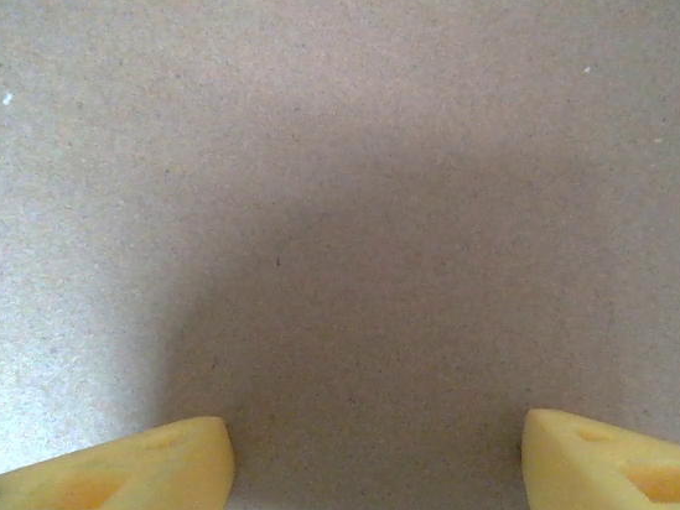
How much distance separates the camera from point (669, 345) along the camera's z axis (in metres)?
0.093

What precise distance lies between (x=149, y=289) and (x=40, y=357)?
2.5cm

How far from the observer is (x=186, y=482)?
7.6cm

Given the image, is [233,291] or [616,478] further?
[233,291]

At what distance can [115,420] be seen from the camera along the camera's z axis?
0.316 feet

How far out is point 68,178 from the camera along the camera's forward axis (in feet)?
0.314

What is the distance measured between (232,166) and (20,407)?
0.205 feet

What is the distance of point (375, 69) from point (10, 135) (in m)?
0.071

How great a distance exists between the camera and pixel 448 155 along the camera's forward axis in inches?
3.68

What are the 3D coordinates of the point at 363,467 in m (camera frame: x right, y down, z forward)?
(0.005, 0.042, 0.095)

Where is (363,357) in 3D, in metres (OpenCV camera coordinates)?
(0.005, 0.020, 0.095)

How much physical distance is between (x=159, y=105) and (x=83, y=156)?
1.8 cm

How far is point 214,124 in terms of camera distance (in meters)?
0.095

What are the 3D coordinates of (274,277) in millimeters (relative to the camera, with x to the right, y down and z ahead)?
(-13, 4, 95)

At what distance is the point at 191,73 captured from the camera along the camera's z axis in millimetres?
95

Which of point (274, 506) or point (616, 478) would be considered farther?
point (274, 506)

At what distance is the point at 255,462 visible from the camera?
0.096m

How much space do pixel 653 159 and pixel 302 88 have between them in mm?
69

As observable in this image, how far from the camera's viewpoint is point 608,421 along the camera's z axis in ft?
0.306

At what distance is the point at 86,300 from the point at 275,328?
3.7cm

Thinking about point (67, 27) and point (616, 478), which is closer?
point (616, 478)
